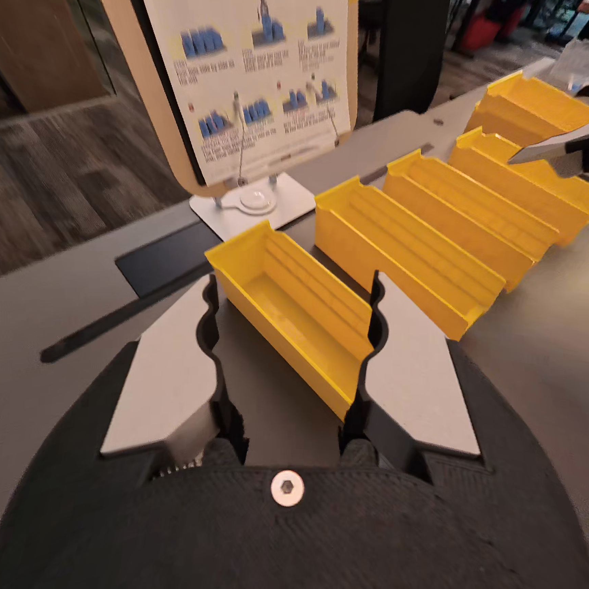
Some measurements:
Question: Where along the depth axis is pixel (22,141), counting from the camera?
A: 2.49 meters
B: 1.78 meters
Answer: B

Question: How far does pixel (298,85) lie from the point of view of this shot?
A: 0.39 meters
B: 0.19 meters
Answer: A

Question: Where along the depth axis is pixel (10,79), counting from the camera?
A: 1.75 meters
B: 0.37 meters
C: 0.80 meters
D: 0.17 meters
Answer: A

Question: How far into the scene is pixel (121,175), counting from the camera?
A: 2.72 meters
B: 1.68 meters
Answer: B

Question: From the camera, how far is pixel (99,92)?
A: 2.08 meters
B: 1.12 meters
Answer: A

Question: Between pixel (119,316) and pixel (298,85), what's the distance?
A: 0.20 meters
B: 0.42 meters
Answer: B

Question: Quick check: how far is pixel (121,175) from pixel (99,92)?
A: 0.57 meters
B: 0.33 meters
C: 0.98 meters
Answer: C

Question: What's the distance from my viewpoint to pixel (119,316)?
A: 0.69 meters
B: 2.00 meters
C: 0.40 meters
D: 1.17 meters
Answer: C

